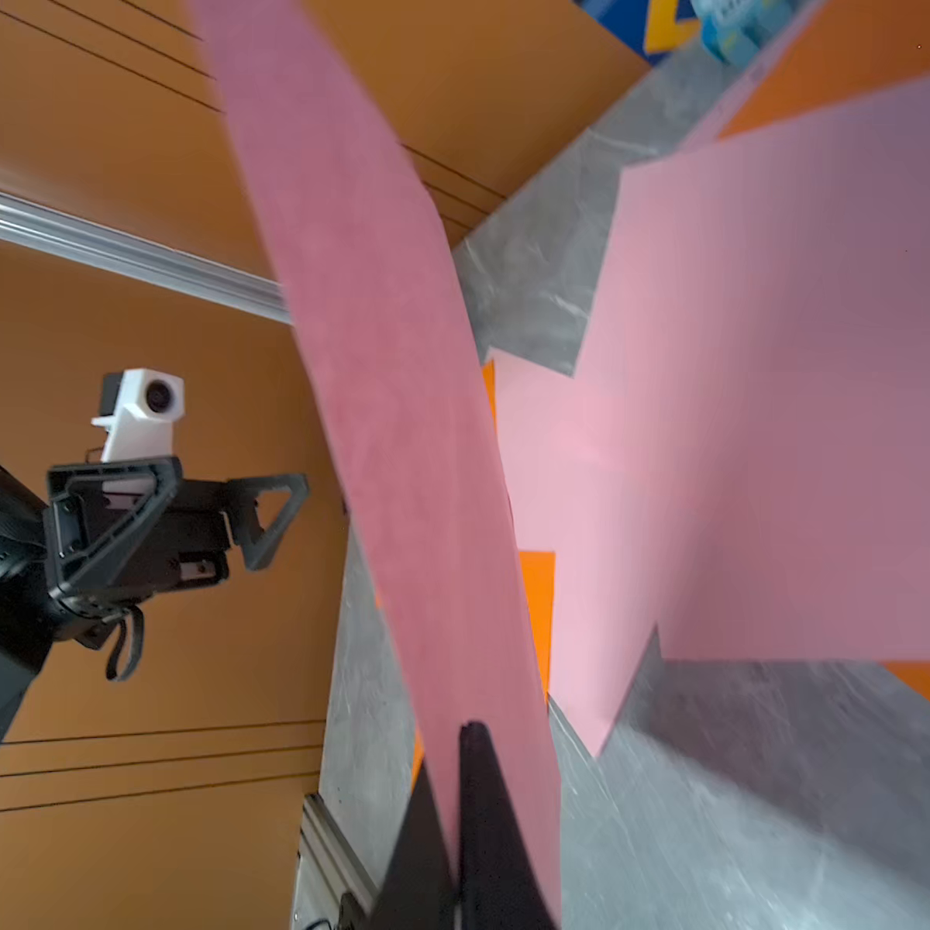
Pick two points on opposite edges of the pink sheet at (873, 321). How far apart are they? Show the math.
Actual size ≈ 26.2 cm
Endpoints: (841, 105), (925, 659)
Size in pixels = √((925 - 841)² + (659 - 105)²) = 560 px
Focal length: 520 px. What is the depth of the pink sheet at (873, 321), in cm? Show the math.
Distance = focal length × actual size / size in pixels = 520 × 26.2 / 560 = 24.3 cm
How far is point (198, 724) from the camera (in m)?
0.763
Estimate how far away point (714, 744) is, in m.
0.283
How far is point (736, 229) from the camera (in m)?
0.323
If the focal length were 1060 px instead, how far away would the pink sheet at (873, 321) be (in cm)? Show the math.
Distance = focal length × actual size / size in pixels = 1060 × 26.2 / 560 = 49.6 cm
